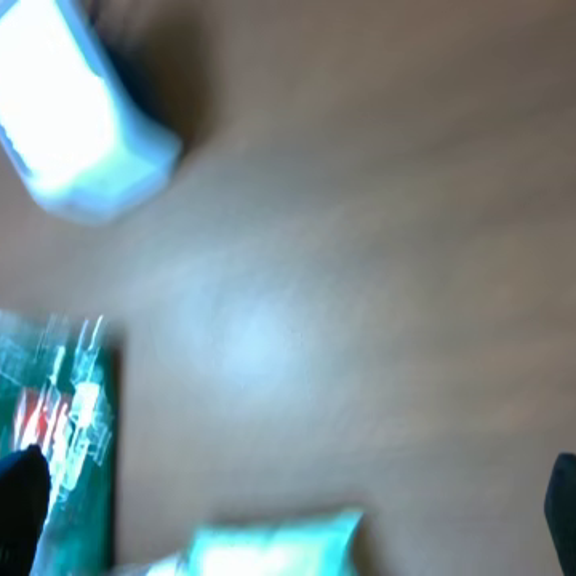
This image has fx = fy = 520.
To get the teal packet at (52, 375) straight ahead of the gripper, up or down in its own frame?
Down
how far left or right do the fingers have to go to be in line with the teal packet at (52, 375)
Left: 20.0 centimeters
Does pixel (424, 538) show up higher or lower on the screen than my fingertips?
Lower
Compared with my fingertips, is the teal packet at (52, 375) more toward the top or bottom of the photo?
Top
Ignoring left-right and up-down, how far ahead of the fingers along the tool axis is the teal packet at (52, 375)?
27.7 centimeters
